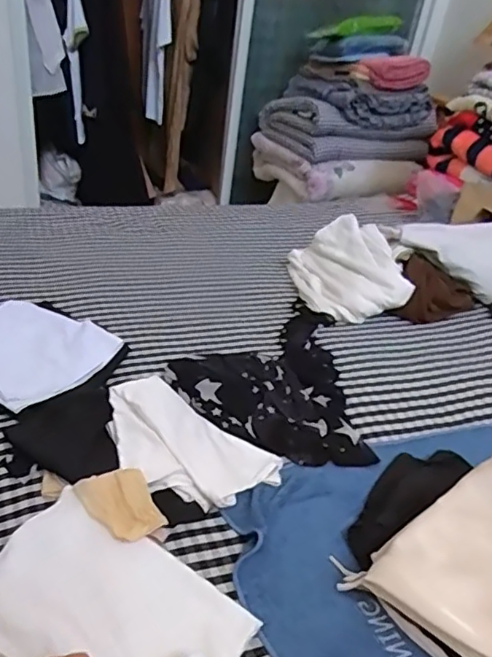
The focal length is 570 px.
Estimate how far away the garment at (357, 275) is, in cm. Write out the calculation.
Opposite edges: (324, 226), (375, 316)
Actual span ≈ 24.9 cm
Span in the image = √((375 - 324)² + (316 - 226)²) = 103 px
Distance = focal length · actual span / span in the image = 570 · 24.9 / 103 = 137.8 cm
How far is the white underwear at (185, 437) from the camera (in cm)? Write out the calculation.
Opposite edges: (124, 382), (278, 485)
Actual span ≈ 27.8 cm
Span in the image = √((278 - 124)² + (485 - 382)²) = 185 px
Distance = focal length · actual span / span in the image = 570 · 27.8 / 185 = 85.7 cm
